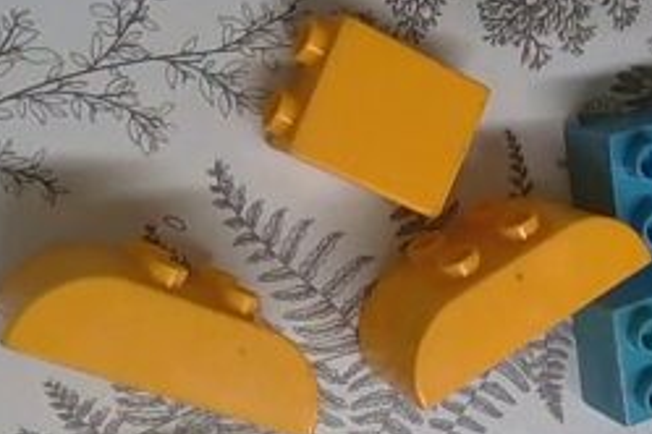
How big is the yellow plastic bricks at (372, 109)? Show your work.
Real size ≈ 4.2 cm
Opposite edges: (295, 73), (465, 153)
Size in pixels = √((465 − 295)² + (153 − 73)²) = 188 px
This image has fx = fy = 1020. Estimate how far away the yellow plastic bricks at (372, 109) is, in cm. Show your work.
Distance = focal length × real size ÷ size in pixels = 1020 × 4.2 ÷ 188 = 22.8 cm
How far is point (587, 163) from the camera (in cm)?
24.7
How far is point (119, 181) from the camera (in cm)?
21.4
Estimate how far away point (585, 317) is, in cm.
25.7
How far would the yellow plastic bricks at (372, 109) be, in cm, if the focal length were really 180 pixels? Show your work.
Distance = focal length × real size ÷ size in pixels = 180 × 4.2 ÷ 188 = 4.0 cm
